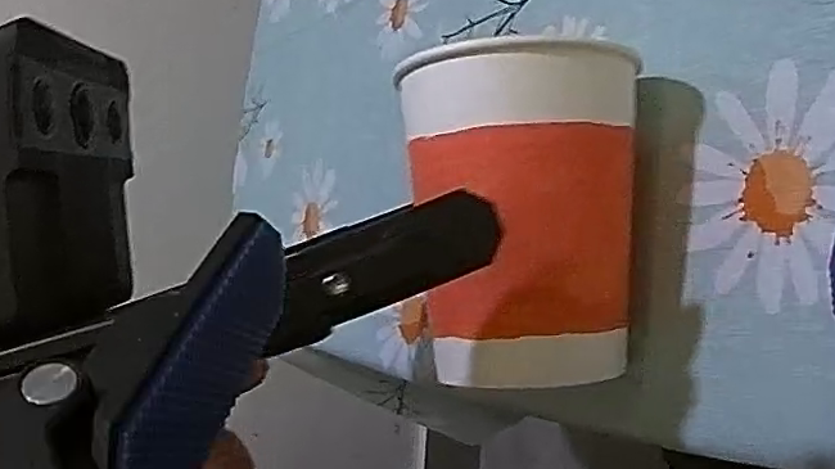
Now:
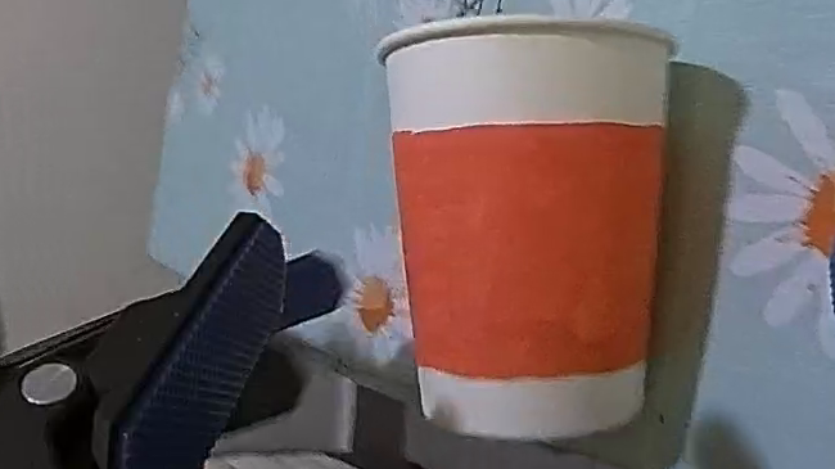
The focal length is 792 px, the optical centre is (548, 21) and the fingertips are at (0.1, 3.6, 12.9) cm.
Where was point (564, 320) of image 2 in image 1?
[554, 291]
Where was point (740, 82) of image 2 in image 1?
[698, 90]
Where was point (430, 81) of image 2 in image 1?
[436, 97]
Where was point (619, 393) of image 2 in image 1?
[606, 354]
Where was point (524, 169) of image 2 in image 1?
[515, 163]
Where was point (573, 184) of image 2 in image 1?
[556, 174]
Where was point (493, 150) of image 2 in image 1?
[489, 149]
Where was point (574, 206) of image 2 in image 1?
[558, 193]
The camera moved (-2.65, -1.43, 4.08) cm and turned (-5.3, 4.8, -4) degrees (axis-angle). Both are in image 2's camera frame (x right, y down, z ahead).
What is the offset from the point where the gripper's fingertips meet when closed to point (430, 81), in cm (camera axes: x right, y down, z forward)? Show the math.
Same point in image 1: (436, 97)
Lens distortion: small
With the camera's turn undone = (436, 97) rotated by (5.3, -4.8, 4) degrees = (365, 14)
Parallax in y = 14 − 81 = -67 px
Pixels from centre = 14 − 21 = -7 px
Depth = (focal length × move down − pixels from centre × move ahead) ÷ parallax = (792 × (-1.43) − (-7) × 4.08) ÷ (-67) = (-1132.56 − (-28.56)) ÷ (-67) = -1104 ÷ (-67) = 16.5 cm
Right of the camera = (x − centre x) × depth ÷ focal length = (430 − 548) × 16.5 ÷ 792 = -2.5 cm
Down from the camera = (y − centre y) × depth ÷ focal length = (81 − 21) × 16.5 ÷ 792 = 1.2 cm
Offset = (right, down, depth) − fingertips = (-2.5, 1.2, 16.5) − (0.1, 3.6, 12.9) = (-2.6, -2.4, 3.6) cm
Between the fingers? no
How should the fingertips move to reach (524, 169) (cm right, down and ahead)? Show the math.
Same point in image 1: (515, 163)
Lens distortion: small
With the camera's turn undone = (515, 163) rotated by (5.3, -4.8, 4) degrees = (442, 84)
Parallax in y = 84 − 169 = -85 px
Pixels from centre = 84 − 21 = 63 px
Depth = (focal length × move down − pixels from centre × move ahead) ÷ parallax = (792 × (-1.43) − 63 × 4.08) ÷ (-85) = (-1132.56 − 257.04) ÷ (-85) = -1389.6 ÷ (-85) = 16.3 cm
Right of the camera = (x − centre x) × depth ÷ focal length = (524 − 548) × 16.3 ÷ 792 = -0.5 cm
Down from the camera = (y − centre y) × depth ÷ focal length = (169 − 21) × 16.3 ÷ 792 = 3.0 cm
Offset = (right, down, depth) − fingertips = (-0.5, 3.0, 16.3) − (0.1, 3.6, 12.9) = (-0.6, -0.6, 3.4) cm
Between the fingers? no
